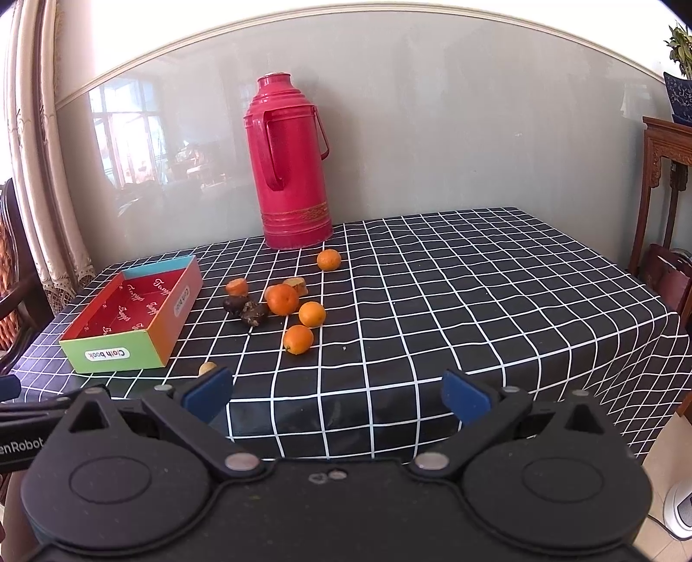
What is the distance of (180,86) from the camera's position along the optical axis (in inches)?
23.10

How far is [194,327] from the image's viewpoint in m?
0.42

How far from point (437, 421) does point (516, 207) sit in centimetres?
70.7

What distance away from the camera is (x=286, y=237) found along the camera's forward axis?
63.1 cm

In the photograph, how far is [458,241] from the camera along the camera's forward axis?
1.896ft

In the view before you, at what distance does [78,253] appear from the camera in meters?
0.67

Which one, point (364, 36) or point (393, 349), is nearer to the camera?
point (393, 349)

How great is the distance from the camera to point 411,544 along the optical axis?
36 millimetres

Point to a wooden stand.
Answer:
(655, 153)

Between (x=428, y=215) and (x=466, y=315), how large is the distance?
0.43 meters

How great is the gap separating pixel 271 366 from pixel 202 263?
0.40m

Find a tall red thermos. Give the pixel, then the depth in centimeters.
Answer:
[294,164], 56.5 centimeters

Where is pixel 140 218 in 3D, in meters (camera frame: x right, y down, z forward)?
(-0.528, -0.200, 0.726)

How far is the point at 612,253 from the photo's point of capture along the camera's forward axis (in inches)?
32.60

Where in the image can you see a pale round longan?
(206, 368)

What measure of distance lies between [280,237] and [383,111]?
37.5 cm

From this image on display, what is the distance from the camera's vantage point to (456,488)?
0.05 m

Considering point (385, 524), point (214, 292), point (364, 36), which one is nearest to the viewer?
point (385, 524)

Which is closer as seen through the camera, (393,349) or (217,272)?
(393,349)

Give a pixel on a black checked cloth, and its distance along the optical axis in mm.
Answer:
[476, 294], 407 mm

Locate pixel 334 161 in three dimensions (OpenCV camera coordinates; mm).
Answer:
(-9, -306, 700)
